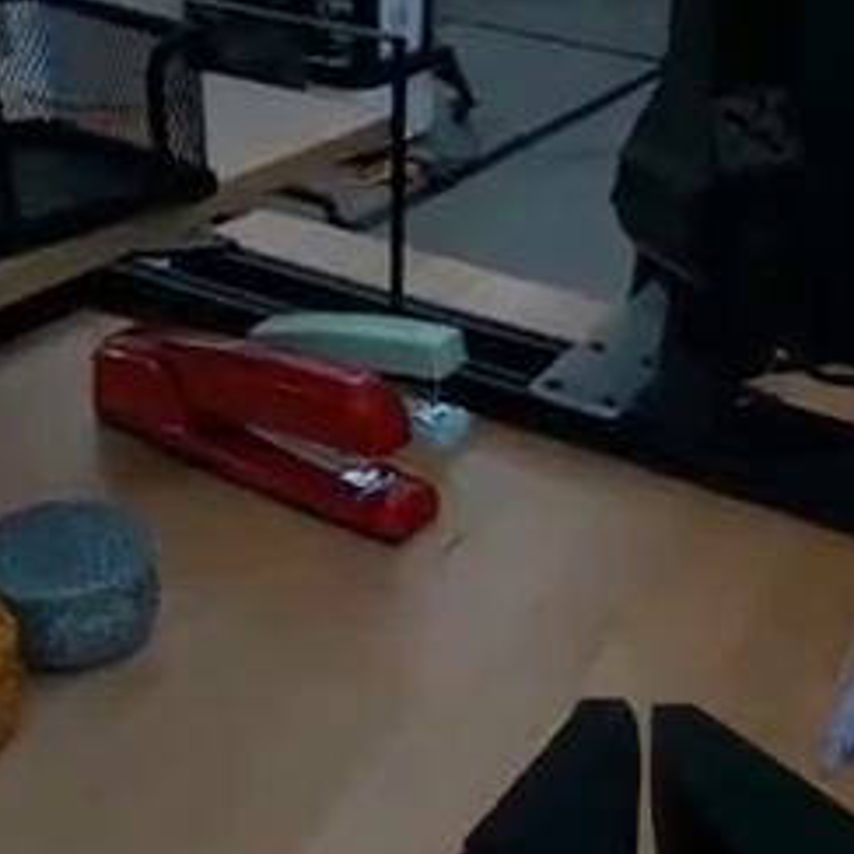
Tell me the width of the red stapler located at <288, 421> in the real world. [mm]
Measured across, the red stapler located at <288, 421> comes to 63 mm.
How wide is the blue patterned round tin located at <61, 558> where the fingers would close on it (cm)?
The physical width of the blue patterned round tin located at <61, 558> comes out to 5.0 cm.
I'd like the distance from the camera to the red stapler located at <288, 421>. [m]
Seen from the camera, the red stapler located at <288, 421> lies at a depth of 0.507 m.
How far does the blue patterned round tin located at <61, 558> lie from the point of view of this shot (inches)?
Looking through the camera, the blue patterned round tin located at <61, 558> is about 15.9 in away.
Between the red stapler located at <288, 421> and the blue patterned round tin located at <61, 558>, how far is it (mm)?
The direct distance between the blue patterned round tin located at <61, 558> and the red stapler located at <288, 421> works out to 133 mm.
